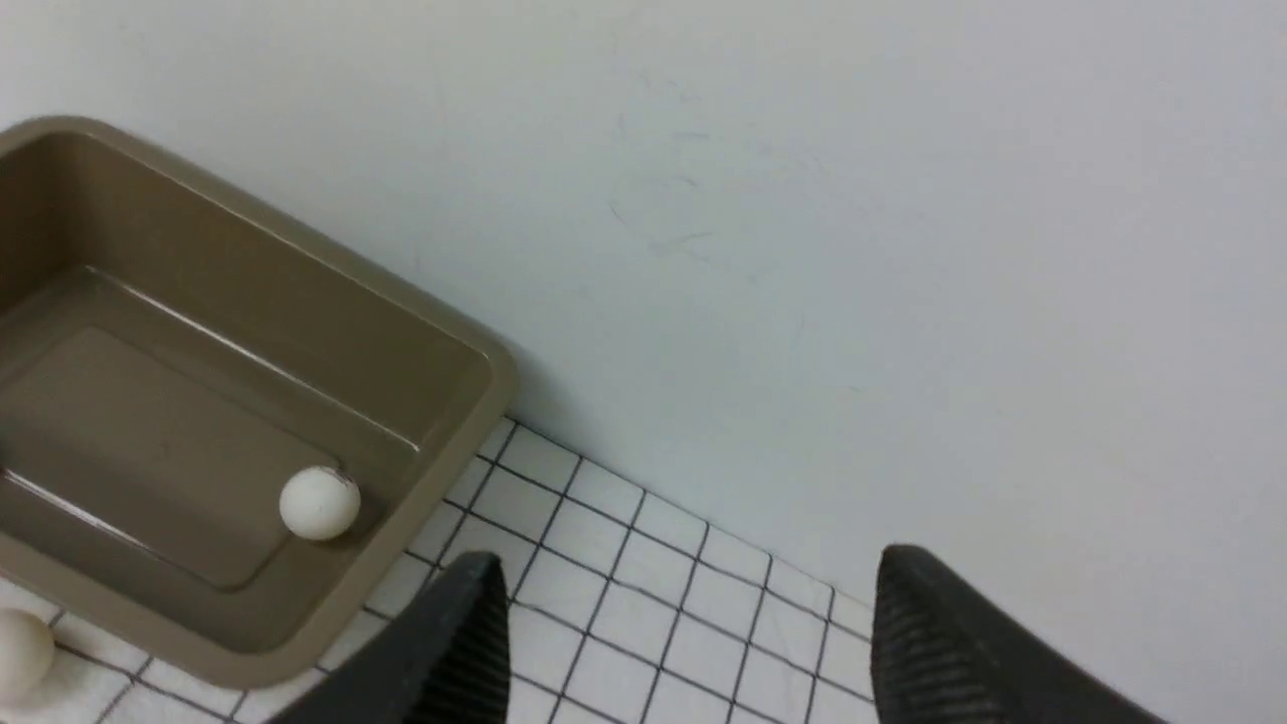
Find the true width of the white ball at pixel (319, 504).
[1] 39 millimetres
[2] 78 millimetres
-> [1] 39 millimetres
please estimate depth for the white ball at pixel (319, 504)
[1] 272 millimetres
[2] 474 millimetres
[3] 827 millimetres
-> [2] 474 millimetres
